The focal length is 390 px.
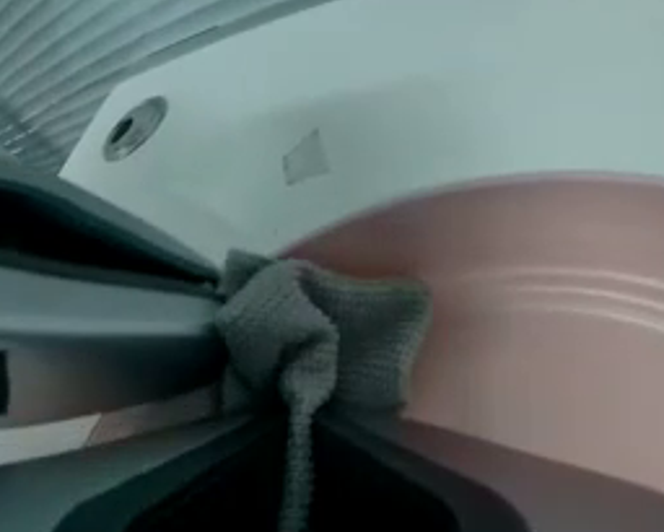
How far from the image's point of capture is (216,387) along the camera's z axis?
116 mm

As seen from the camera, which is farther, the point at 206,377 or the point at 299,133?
the point at 299,133

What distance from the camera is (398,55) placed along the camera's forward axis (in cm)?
18.4

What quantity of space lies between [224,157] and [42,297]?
149mm

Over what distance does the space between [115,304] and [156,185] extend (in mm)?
159

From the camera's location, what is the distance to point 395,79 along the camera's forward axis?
0.176 metres

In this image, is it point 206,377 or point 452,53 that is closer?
point 206,377

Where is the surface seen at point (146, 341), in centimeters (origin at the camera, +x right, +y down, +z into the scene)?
(-3.9, 1.7, 7.9)

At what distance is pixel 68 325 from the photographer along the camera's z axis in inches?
2.58

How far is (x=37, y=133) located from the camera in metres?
0.469

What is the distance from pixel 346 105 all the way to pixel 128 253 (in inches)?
5.04

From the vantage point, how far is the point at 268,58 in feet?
0.763

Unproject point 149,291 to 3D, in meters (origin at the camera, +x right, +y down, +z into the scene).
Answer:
(-0.042, 0.007, 0.087)

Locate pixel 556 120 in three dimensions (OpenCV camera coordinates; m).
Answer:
(0.087, -0.053, 0.133)

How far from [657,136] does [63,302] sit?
0.182 m

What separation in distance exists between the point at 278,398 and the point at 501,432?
6.0 centimetres

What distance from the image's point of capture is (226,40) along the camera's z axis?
10.81 inches

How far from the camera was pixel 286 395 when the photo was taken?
0.108m

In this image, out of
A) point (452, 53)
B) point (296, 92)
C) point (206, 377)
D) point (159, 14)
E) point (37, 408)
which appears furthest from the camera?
point (159, 14)

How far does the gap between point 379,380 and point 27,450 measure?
179 millimetres

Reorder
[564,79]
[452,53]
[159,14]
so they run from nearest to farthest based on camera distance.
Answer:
1. [564,79]
2. [452,53]
3. [159,14]

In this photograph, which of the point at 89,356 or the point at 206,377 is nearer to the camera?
the point at 89,356

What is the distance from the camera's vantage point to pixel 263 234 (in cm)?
16.3
